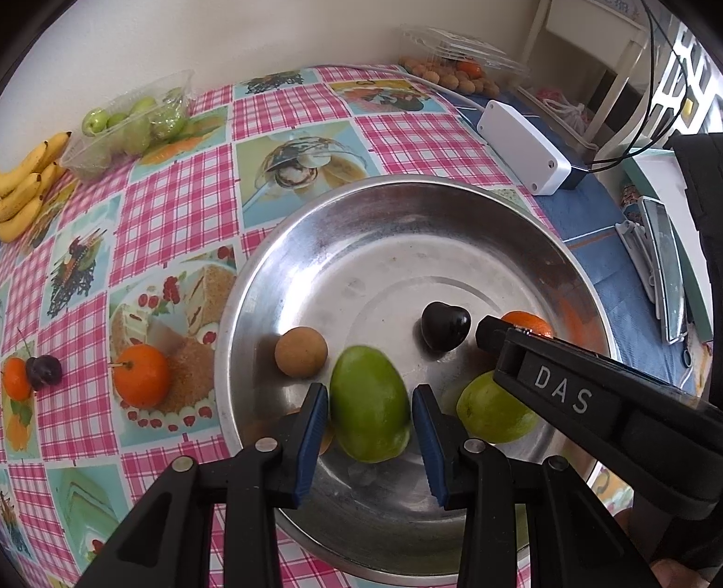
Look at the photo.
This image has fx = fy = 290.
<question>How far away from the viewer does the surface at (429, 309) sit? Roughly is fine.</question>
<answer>The surface at (429, 309) sits 6 inches from the camera.</answer>
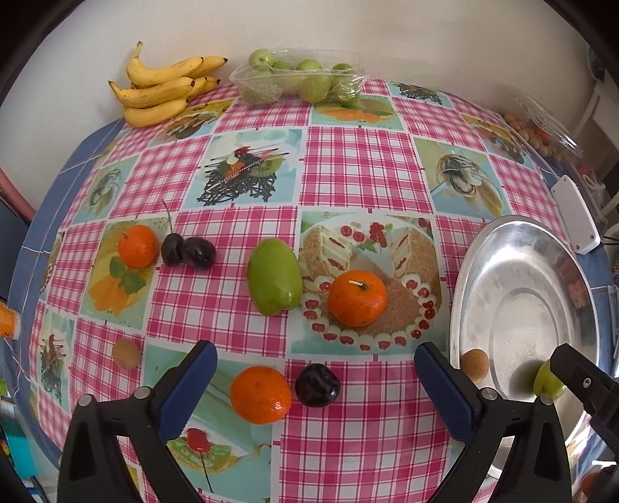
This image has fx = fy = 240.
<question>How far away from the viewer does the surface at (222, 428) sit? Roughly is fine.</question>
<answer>The surface at (222, 428) sits 5 inches from the camera.</answer>
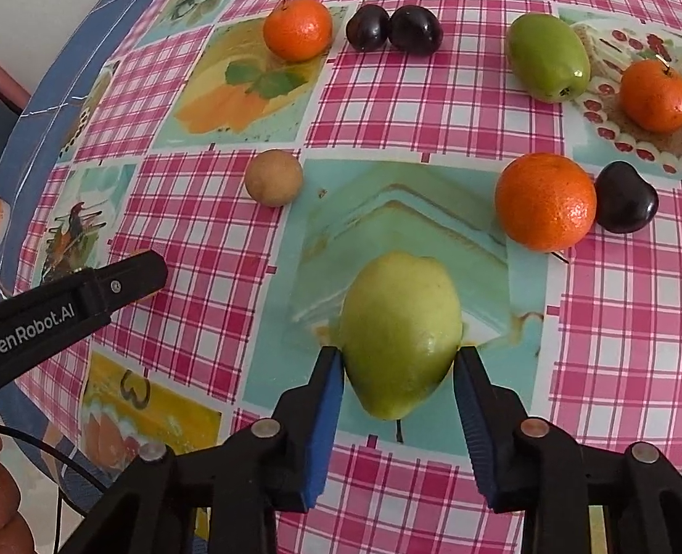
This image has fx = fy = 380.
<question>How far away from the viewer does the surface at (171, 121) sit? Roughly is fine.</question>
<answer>The surface at (171, 121) sits 9 inches from the camera.</answer>
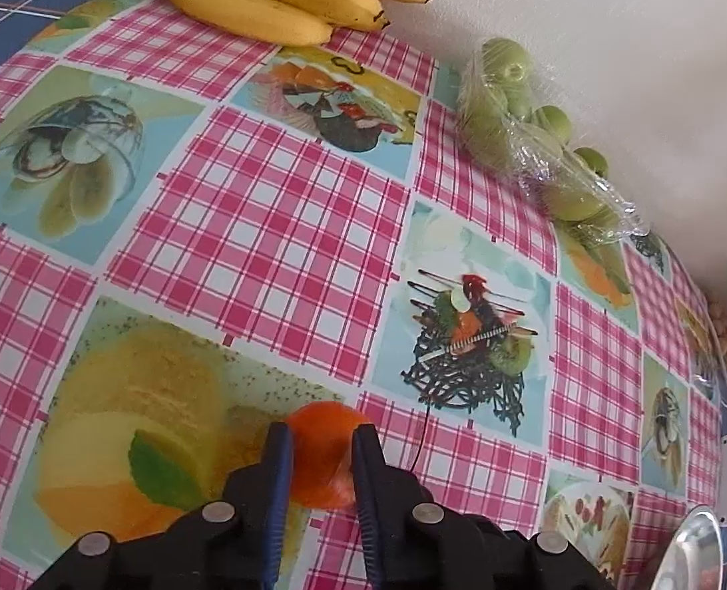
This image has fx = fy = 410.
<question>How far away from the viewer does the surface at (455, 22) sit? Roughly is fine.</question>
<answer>The surface at (455, 22) sits 12 inches from the camera.</answer>
